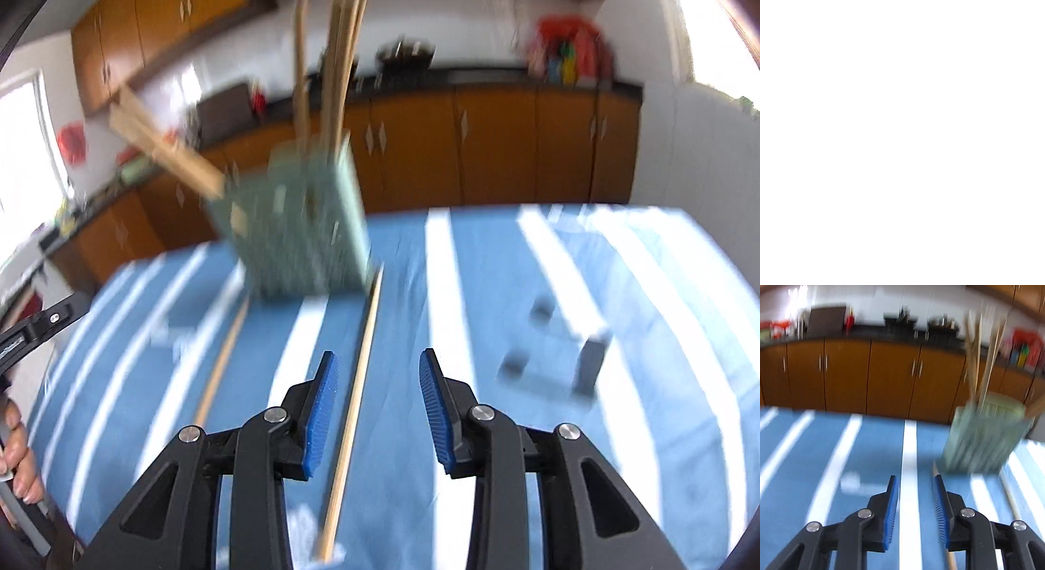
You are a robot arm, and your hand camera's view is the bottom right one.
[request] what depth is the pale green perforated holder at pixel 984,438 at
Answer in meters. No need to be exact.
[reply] 0.25 meters
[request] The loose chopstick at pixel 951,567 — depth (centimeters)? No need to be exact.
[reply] 16 centimeters
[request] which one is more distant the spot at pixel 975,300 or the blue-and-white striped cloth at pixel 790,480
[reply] The spot at pixel 975,300
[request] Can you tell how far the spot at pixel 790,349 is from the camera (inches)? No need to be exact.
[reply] 44 inches
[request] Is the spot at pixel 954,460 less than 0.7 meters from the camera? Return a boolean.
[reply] True
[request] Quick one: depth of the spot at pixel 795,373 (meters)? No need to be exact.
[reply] 1.25 meters
